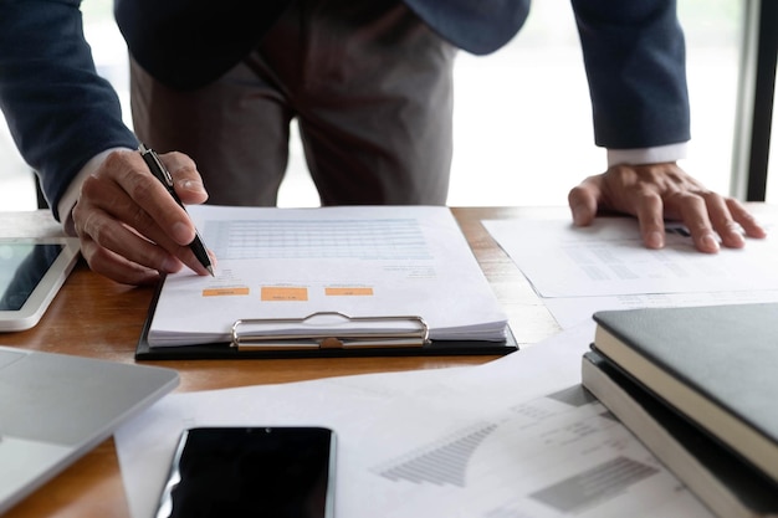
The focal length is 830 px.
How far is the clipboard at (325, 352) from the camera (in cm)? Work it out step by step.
Endpoints: (142, 330), (513, 332)
True size ≈ 30.0 cm
Apparent size = √((513 - 142)² + (332 - 330)²) = 371 px
Distance = focal length · true size / apparent size = 830 · 30.0 / 371 = 67.1 cm
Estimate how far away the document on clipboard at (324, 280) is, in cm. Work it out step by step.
Endpoints: (146, 323), (508, 323)
True size ≈ 32.7 cm
Apparent size = 508 - 146 = 362 px
Distance = focal length · true size / apparent size = 830 · 32.7 / 362 = 75.0 cm
